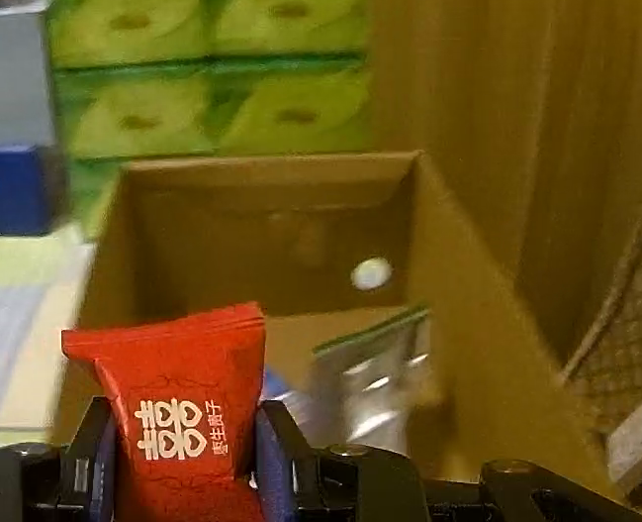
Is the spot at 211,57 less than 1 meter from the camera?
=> Yes.
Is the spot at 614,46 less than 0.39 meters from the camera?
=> No.
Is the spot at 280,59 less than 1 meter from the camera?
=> Yes.
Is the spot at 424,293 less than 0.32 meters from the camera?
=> No.
